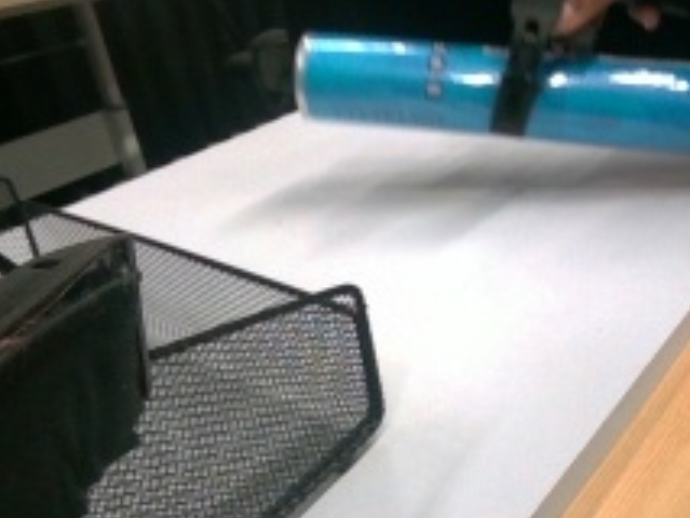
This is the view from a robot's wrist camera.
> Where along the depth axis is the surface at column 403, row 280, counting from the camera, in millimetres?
around 418 millimetres
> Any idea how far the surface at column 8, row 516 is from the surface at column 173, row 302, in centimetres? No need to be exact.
around 30 centimetres
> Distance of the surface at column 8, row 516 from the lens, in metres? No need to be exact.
around 0.07 metres
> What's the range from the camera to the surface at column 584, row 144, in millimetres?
around 453 millimetres
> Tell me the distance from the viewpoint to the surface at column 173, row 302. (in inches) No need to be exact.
around 14 inches
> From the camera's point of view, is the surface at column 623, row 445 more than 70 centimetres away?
no
